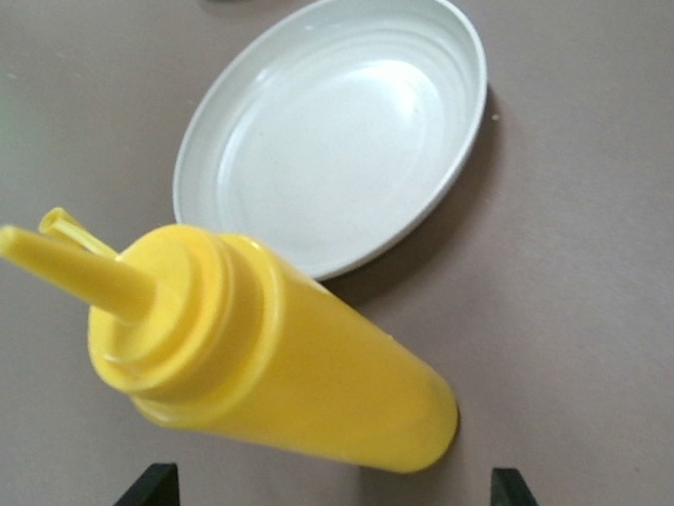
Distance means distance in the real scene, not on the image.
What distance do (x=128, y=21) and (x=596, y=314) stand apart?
0.504 meters

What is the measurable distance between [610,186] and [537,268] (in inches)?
1.96

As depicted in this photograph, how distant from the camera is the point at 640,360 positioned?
0.195 m

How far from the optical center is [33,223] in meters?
0.453

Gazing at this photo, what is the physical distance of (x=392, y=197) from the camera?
28.1 centimetres

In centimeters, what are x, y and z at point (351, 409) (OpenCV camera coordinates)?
(0.4, 4.2, 14.2)

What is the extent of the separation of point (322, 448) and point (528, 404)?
3.94 inches

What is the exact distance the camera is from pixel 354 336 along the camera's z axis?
0.141 metres

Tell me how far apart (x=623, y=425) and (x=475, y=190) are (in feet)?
0.422

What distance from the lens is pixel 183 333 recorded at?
10.4 cm

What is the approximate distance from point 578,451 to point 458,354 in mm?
63

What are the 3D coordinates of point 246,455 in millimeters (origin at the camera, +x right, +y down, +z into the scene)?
(-44, 100, 260)

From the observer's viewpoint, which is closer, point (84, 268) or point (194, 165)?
point (84, 268)

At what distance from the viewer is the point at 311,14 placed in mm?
353

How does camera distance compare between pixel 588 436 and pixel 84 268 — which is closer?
pixel 84 268

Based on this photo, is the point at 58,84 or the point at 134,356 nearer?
the point at 134,356

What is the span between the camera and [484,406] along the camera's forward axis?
216mm

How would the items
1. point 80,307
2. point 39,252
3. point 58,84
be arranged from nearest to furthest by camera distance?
point 39,252 → point 80,307 → point 58,84

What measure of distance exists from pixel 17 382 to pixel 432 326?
0.298 meters

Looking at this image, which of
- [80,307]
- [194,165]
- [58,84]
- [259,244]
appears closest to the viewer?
[259,244]

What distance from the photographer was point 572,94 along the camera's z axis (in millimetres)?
262

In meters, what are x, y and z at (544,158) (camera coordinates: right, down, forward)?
(0.100, -0.046, 0.254)

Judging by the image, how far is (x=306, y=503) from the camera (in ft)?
0.770
